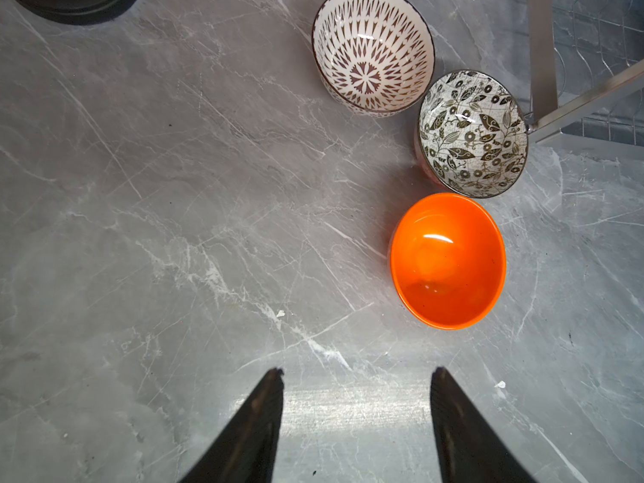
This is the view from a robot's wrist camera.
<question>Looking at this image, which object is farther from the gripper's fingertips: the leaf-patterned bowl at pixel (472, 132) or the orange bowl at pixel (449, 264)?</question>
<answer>leaf-patterned bowl</answer>
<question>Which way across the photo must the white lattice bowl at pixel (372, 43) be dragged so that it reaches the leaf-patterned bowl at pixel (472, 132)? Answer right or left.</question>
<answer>right</answer>
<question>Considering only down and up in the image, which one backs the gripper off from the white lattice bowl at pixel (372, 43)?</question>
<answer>down</answer>
